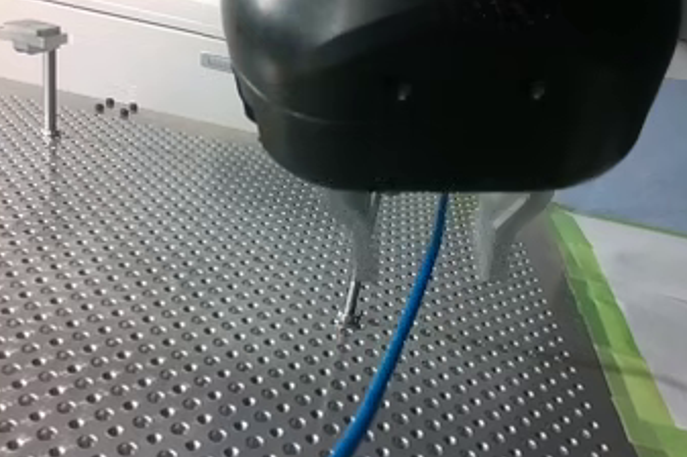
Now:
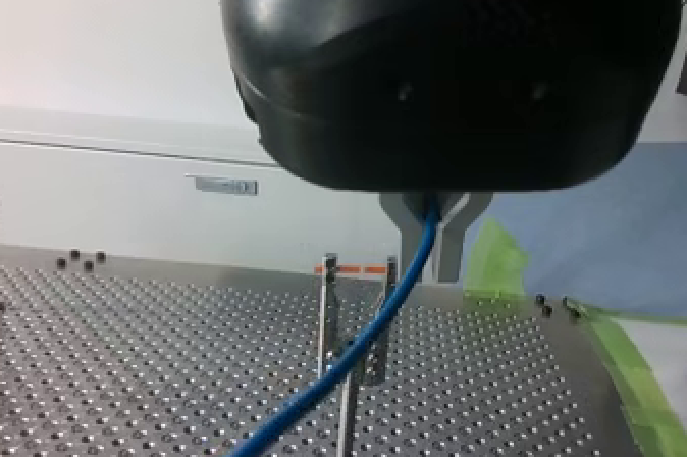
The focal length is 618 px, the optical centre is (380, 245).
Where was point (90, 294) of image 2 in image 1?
[131, 135]
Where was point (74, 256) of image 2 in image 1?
[109, 103]
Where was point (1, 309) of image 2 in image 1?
[57, 135]
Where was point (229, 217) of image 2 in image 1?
[233, 96]
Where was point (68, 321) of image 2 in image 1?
[117, 152]
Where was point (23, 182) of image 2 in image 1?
hidden
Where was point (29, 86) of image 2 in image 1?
out of view
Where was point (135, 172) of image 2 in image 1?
[147, 42]
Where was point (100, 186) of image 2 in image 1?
[113, 52]
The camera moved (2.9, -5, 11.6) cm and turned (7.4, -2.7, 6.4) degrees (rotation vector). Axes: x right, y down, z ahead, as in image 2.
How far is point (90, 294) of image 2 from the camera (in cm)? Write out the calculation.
Match in image 1: (131, 135)
Lens distortion: small
Corrected for the turn = (131, 135) rotated by (-7.4, 2.7, -6.4) degrees = (161, 243)
Shift in x = 161 - 90 = 71 px
Pixels from centre = 161 - 380 = -219 px
Depth = (focal length * move right - pixels from centre * move ahead) / shift = (618 * 2.9 - (-219) * 11.6) / 71 = (1792.2 - (-2540.4)) / 71 = 4332.6 / 71 = 61.0 cm
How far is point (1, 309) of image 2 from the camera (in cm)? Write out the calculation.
Match in image 1: (57, 135)
Lens distortion: small
Corrected for the turn = (57, 135) rotated by (-7.4, 2.7, -6.4) degrees = (91, 251)
Shift in x = 91 - 1 = 90 px
Pixels from centre = 91 - 380 = -289 px
Depth = (focal length * move right - pixels from centre * move ahead) / shift = (618 * 2.9 - (-289) * 11.6) / 90 = (1792.2 - (-3352.4)) / 90 = 5144.6 / 90 = 57.2 cm
